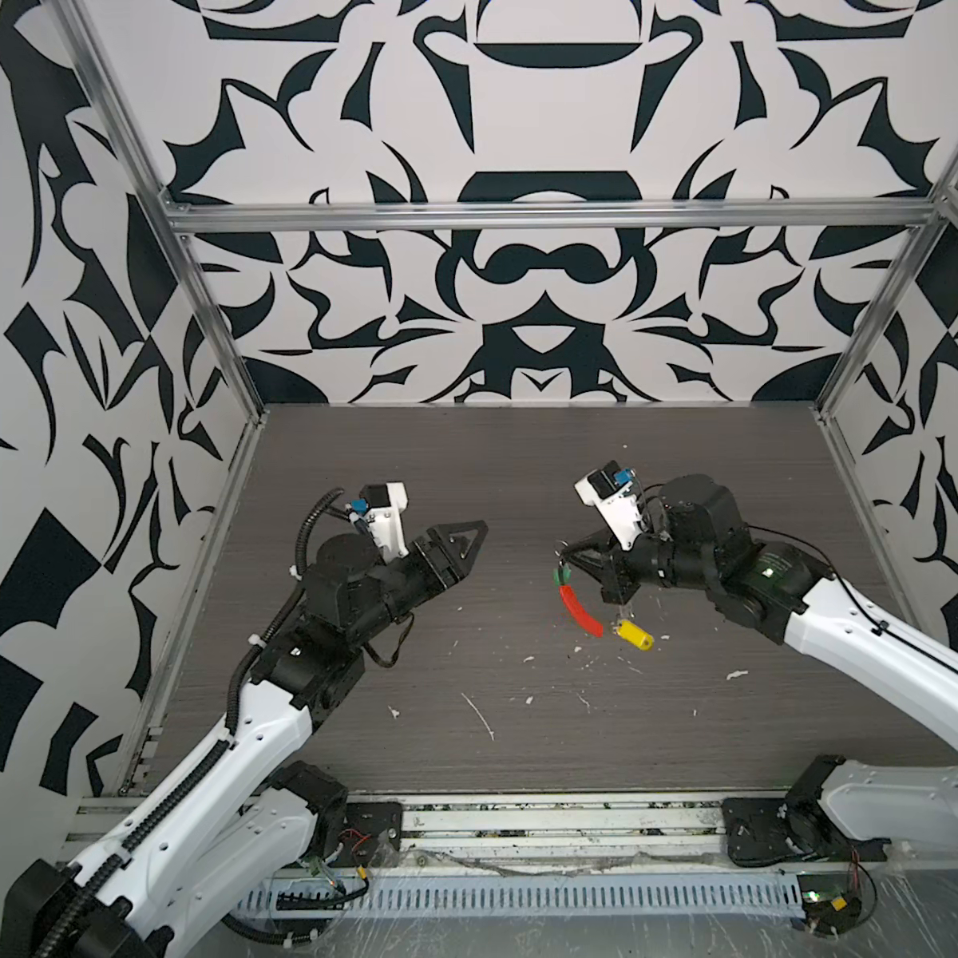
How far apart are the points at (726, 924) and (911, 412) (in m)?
0.819
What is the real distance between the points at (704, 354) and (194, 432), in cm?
95.9
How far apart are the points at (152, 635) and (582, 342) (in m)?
0.883
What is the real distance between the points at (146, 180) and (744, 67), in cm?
86.2
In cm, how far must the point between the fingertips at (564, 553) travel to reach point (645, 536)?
11.9
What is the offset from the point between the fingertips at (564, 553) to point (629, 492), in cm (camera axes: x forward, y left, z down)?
-8.0, -6.5, -7.8
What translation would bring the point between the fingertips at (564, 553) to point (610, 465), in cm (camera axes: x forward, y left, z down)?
-8.7, -4.3, -10.8
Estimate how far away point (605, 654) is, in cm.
90.5
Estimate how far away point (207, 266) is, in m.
1.019
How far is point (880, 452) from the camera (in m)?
1.126
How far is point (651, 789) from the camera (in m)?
0.790
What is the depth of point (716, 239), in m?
1.009
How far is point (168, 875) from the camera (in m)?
0.435
